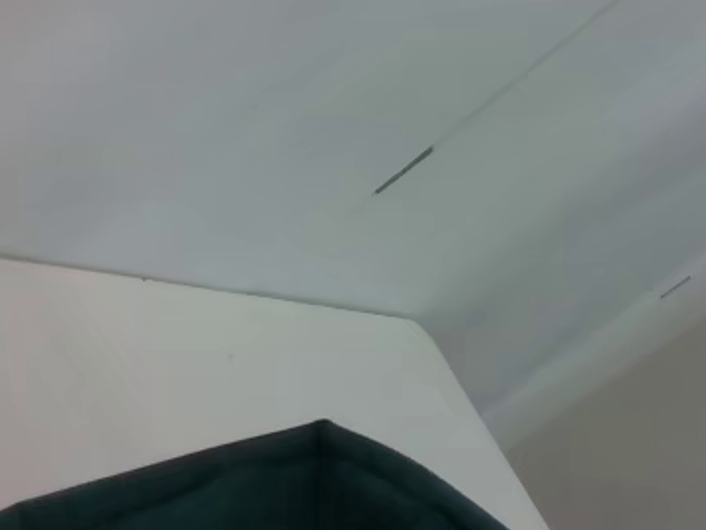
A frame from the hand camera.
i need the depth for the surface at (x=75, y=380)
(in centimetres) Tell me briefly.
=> Around 52.4 centimeters.
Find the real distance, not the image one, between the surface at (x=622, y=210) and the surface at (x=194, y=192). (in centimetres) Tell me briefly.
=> My estimate is 45.0 centimeters.
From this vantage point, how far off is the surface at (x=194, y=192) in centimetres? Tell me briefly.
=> 56.7 centimeters or so.
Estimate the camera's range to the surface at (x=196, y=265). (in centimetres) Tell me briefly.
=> It's roughly 64.1 centimeters from the lens.
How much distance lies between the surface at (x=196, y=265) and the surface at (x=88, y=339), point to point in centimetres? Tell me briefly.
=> They're about 10.1 centimeters apart.
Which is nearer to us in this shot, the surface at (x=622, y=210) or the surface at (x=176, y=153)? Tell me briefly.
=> The surface at (x=176, y=153) is the nearer one.
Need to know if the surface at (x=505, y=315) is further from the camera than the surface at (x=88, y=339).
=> Yes
